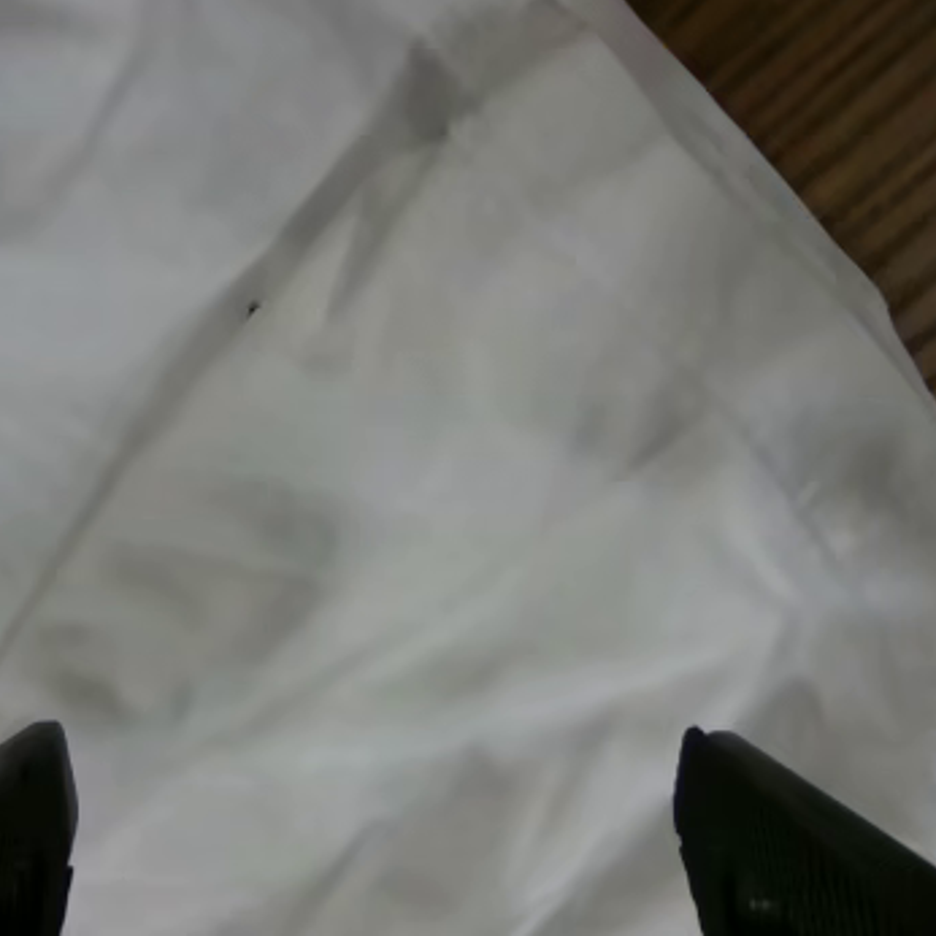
How big is the gap between the gripper tips and the white cloth at <382, 542>?
=> approx 7.7 cm
